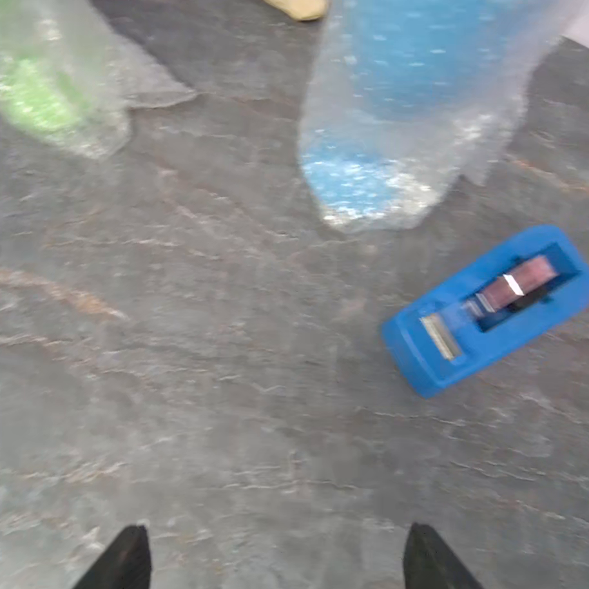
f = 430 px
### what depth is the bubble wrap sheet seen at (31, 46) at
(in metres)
0.245

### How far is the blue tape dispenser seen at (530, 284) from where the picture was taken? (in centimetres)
24.1

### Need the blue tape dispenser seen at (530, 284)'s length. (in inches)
4.8

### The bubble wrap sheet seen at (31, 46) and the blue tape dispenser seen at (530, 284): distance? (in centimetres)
30.5

